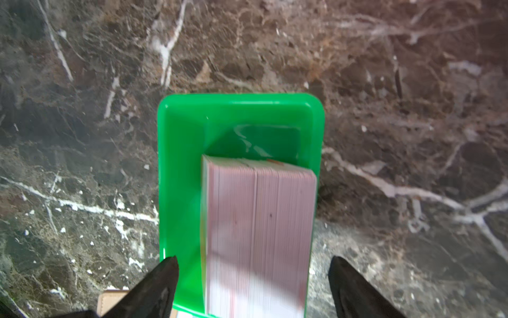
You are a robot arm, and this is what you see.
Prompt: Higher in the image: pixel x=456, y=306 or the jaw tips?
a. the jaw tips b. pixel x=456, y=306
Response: a

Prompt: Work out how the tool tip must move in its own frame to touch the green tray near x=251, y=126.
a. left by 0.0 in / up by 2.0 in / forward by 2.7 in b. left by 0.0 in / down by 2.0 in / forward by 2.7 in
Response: a

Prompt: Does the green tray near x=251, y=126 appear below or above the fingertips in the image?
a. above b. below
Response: a

